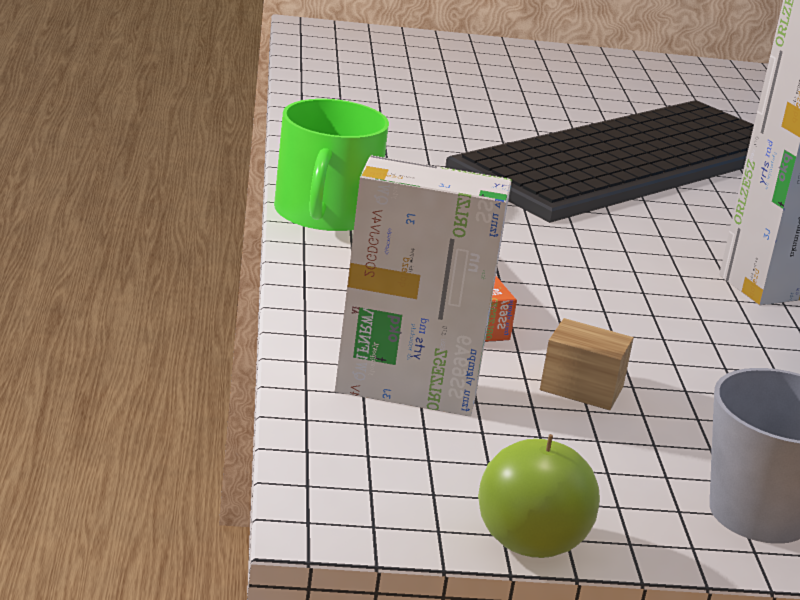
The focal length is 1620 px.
farthest of the box at [420, 284] and the keyboard at [614, 159] ... The keyboard
closer one (the spot at pixel [650, 276], the block at [586, 363]) ... The block at [586, 363]
the mug at [325, 160] camera distance ... 1.25m
true distance the block at [586, 363] to the mug at [325, 160] ... 0.29m
